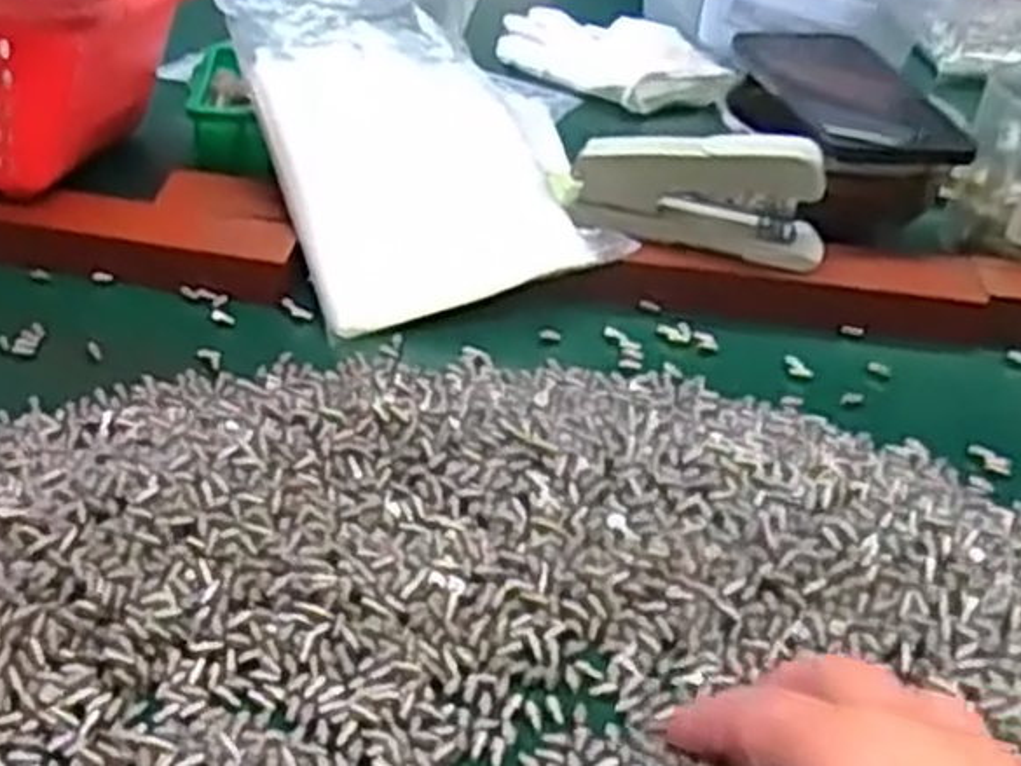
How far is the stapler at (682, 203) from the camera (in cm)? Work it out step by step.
Edge pixels: (575, 157), (825, 194)
Real size ~ 12.2 cm
Size in pixels = sqrt((825 - 575)**2 + (194 - 157)**2) = 253 px
Focal length ~ 1320 px
Depth = focal length * real size / size in pixels = 1320 * 12.2 / 253 = 63.7 cm
